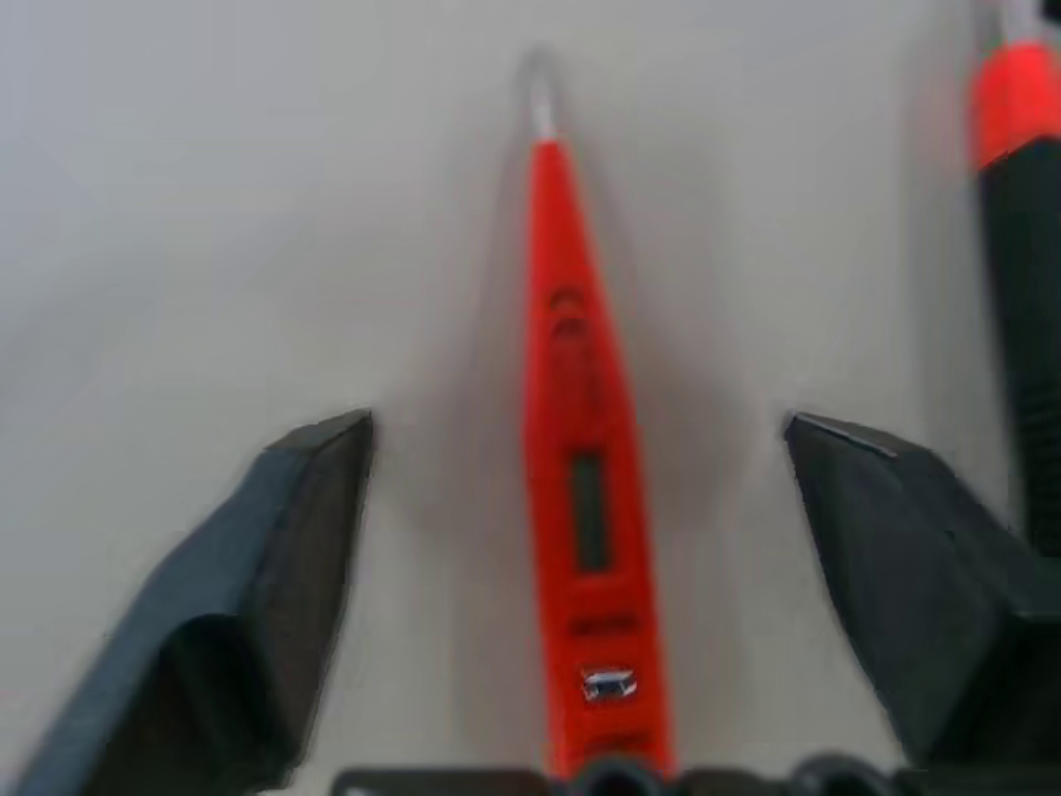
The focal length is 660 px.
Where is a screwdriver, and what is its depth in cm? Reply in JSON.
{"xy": [605, 687], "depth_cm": 9.0}
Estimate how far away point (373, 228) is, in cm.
10.4
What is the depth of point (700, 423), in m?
0.103
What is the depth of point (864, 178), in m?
0.107
